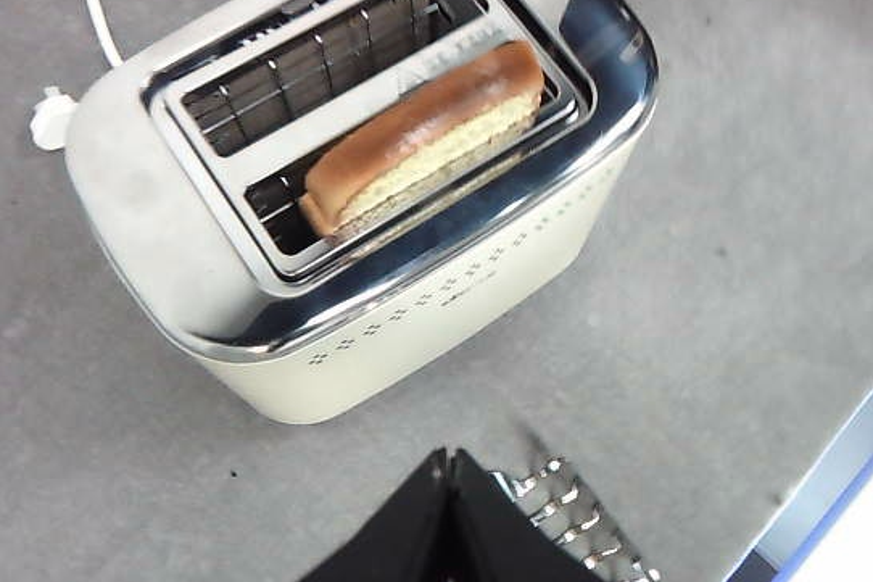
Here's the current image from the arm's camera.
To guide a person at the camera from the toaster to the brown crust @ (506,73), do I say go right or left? Right
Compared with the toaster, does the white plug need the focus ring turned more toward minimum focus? No
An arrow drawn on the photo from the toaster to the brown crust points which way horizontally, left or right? Right
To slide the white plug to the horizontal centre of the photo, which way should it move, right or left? Right
